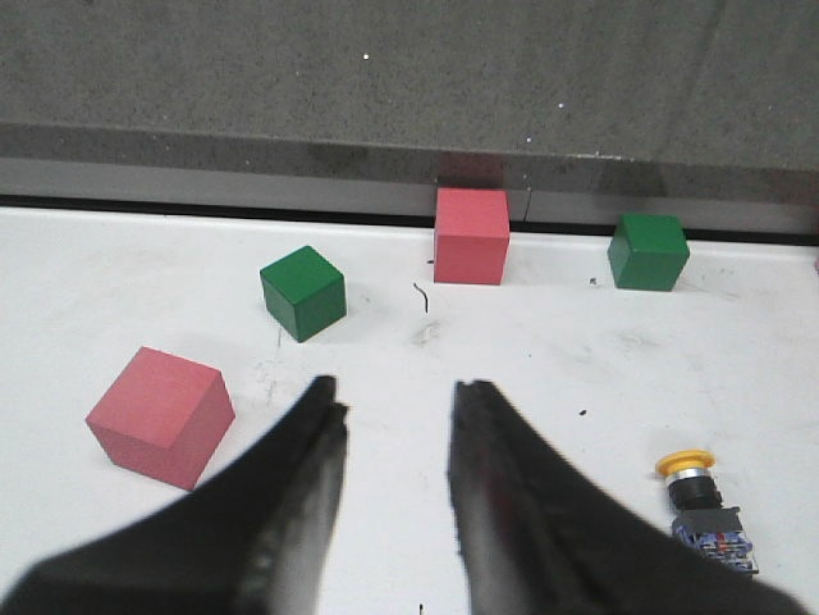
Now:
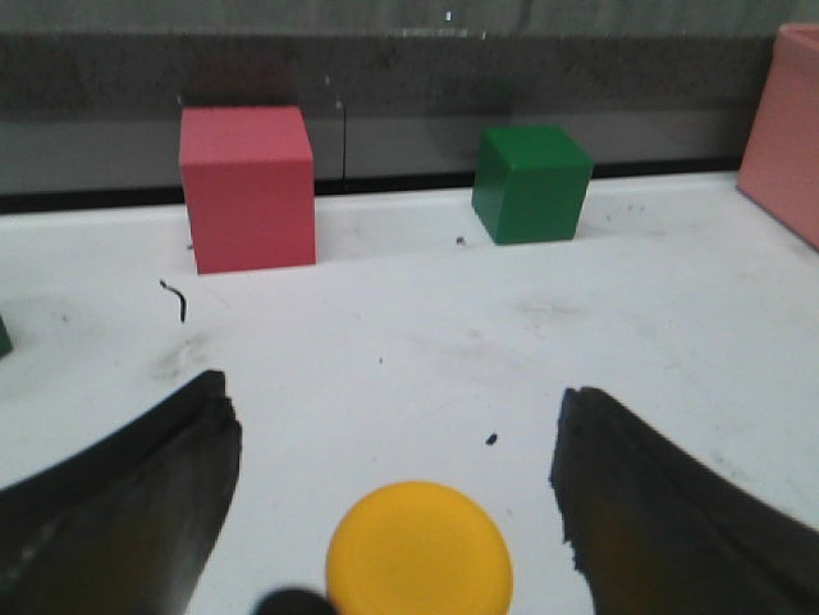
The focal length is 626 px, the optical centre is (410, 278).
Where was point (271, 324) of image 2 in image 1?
[473, 323]
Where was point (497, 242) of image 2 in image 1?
[617, 286]
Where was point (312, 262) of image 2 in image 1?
[498, 284]
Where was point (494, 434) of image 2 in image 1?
[585, 410]
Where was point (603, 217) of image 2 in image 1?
[699, 276]
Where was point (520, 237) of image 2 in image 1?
[633, 286]
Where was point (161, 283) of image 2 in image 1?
[414, 285]
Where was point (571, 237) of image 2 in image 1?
[670, 290]
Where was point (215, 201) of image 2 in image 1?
[453, 251]
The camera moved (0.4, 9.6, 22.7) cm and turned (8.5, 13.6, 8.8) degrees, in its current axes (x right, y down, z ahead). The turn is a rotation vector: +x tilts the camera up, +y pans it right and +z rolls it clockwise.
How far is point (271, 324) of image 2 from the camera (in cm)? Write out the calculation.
Match in image 1: (473, 323)
Lens distortion: small
With the camera's turn undone = (473, 323) rotated by (-8.5, -13.6, -8.8) degrees = (337, 419)
Shift in y = 419 − 324 = 95 px
Pixels from centre = 419 − 278 = 141 px
Depth = (focal length × move down − pixels from centre × move ahead) / shift = (626 × 9.6 − 141 × 22.7) / 95 = (6009.6 − 3200.7) / 95 = 2808.9 / 95 = 29.6 cm
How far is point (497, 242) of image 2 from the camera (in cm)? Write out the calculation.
Match in image 1: (617, 286)
Lens distortion: small
With the camera's turn undone = (617, 286) rotated by (-8.5, -13.6, -8.8) degrees = (469, 358)
Shift in y = 358 − 242 = 116 px
Pixels from centre = 358 − 278 = 80 px
Depth = (focal length × move down − pixels from centre × move ahead) / shift = (626 × 9.6 − 80 × 22.7) / 116 = (6009.6 − 1816) / 116 = 4193.6 / 116 = 36.2 cm
